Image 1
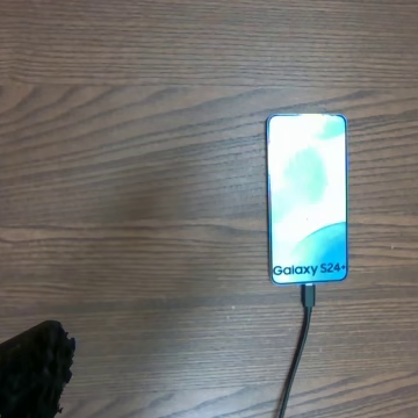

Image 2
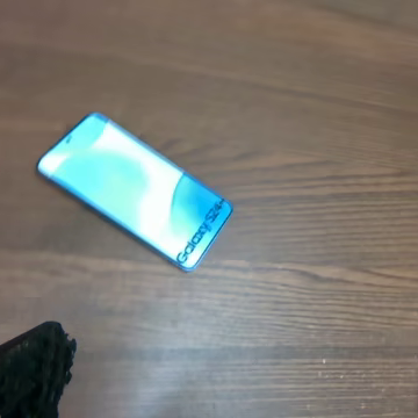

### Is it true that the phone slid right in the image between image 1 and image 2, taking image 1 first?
no

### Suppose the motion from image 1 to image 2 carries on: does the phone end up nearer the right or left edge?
left

